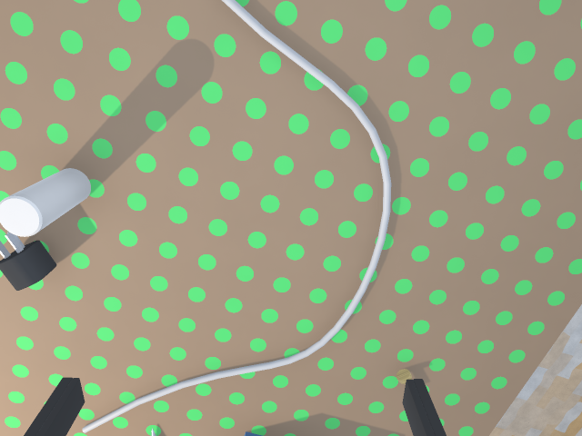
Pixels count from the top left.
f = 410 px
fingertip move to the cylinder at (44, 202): 14.8 centimetres to the left / 0.0 centimetres up / 16.5 centimetres forward
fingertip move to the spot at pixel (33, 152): 18.8 centimetres to the left / 1.9 centimetres up / 23.1 centimetres forward
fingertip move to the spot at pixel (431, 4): 11.8 centimetres to the right / 12.5 centimetres up / 23.4 centimetres forward
